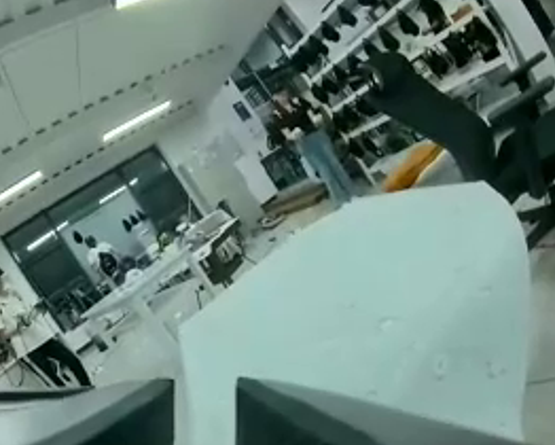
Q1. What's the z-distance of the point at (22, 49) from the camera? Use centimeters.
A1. 189.3 centimeters

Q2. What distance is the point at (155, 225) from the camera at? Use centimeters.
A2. 482.6 centimeters

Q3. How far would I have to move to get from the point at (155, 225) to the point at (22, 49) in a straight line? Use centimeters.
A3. 331.1 centimeters

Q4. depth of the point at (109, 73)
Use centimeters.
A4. 320.7 centimeters

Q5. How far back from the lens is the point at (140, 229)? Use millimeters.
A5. 4664 millimeters

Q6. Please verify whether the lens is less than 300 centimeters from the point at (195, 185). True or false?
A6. false

